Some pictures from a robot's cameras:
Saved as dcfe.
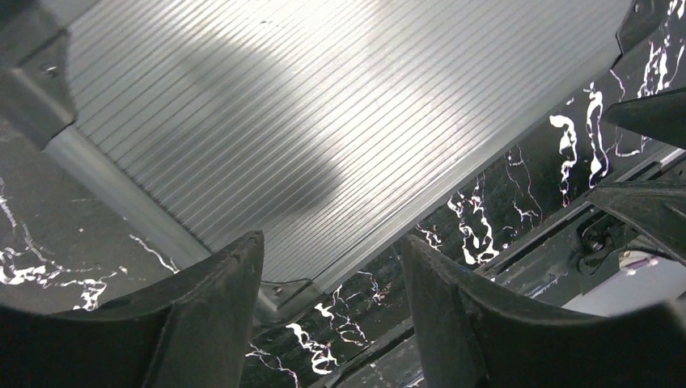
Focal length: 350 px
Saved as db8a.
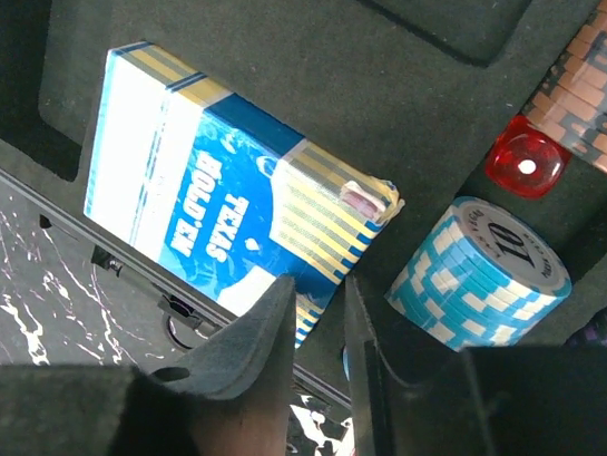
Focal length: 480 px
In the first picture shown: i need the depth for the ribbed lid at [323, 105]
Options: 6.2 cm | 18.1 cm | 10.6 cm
18.1 cm
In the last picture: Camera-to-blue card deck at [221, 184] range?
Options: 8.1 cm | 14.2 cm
14.2 cm
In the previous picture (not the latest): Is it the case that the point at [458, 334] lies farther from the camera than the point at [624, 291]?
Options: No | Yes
No
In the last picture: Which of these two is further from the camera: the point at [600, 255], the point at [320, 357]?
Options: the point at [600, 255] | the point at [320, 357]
the point at [320, 357]
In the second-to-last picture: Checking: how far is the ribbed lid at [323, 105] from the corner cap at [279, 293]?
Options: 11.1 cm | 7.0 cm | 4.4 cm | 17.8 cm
11.1 cm
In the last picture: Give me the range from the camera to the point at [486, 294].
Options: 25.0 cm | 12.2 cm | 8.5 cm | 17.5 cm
12.2 cm
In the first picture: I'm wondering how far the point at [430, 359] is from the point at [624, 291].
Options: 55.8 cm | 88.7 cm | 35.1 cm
55.8 cm
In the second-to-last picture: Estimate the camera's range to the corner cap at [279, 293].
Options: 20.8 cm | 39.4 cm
20.8 cm
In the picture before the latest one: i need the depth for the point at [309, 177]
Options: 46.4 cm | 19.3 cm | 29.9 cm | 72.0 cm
19.3 cm
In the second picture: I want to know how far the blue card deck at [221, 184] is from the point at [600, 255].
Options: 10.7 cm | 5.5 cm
10.7 cm
